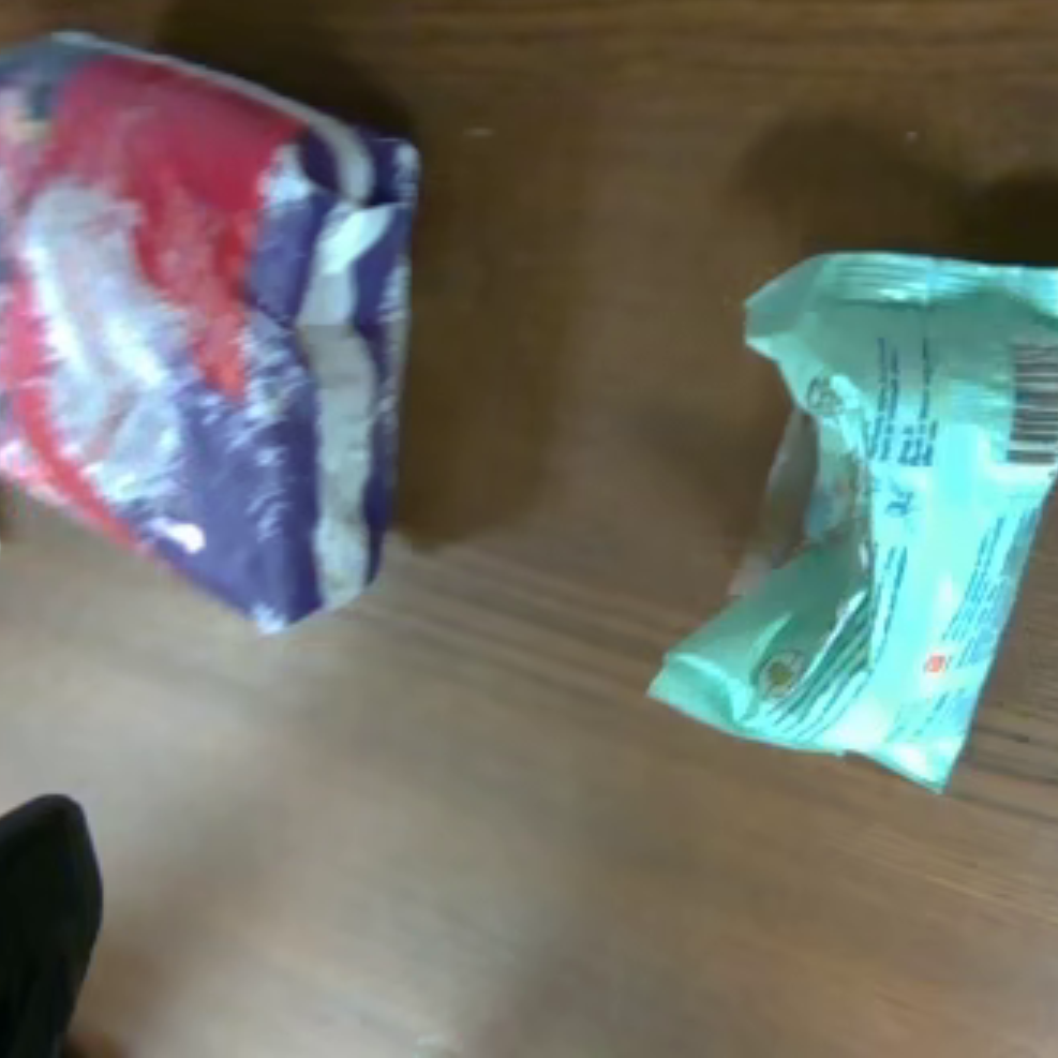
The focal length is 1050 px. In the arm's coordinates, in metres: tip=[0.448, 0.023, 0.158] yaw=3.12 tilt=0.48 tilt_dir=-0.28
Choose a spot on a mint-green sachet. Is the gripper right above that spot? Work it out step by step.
Mint-green sachet: pixel (950, 361)
Where the gripper would land: (876, 517)
Offset right in the image ≈ 0.008 m
Offset up in the image ≈ 0.027 m
Image right, in the arm's axes = (cos(yaw), sin(yaw)) = (cos(3.12), sin(3.12)) = (-1.000, 0.022)
Image up, in the arm's axes = (-sin(yaw), cos(yaw)) = (-0.022, -1.000)
Move = offset right × image right + offset up × image up = 0.008 × (-1.000, 0.022) + 0.027 × (-0.022, -1.000) = (-0.009, -0.027) m
Target = tip + move = (0.448, 0.023) + (-0.009, -0.027) = (0.439, -0.004) m
Distance to move = √((-0.009)² + (-0.027)²) = 0.028 m
Lined up (within 0.02 m)? 0.028 ≥ 0.02, so no
